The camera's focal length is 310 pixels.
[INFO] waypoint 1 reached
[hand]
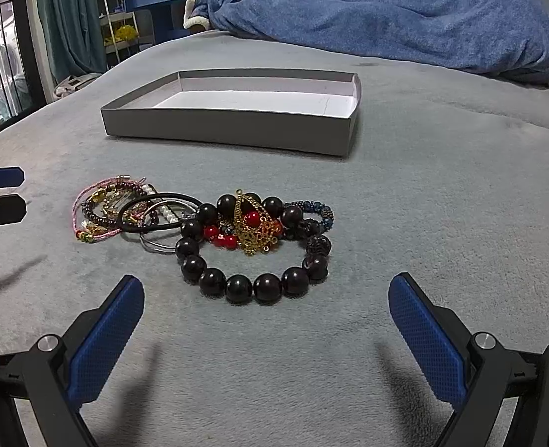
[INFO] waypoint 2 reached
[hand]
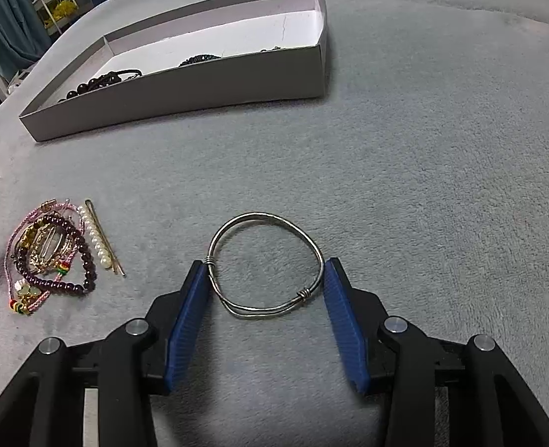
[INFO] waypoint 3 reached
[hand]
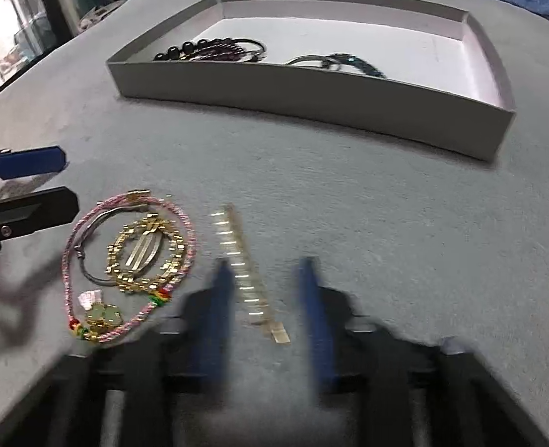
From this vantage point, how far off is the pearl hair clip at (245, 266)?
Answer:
around 12.6cm
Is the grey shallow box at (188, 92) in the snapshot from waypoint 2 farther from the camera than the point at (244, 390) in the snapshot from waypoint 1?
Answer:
yes
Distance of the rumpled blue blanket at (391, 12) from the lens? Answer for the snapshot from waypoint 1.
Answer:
around 76.5cm
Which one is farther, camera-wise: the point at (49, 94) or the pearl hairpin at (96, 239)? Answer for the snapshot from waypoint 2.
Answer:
the point at (49, 94)
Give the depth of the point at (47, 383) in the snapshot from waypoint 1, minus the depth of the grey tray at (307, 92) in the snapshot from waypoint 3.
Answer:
-11.0cm
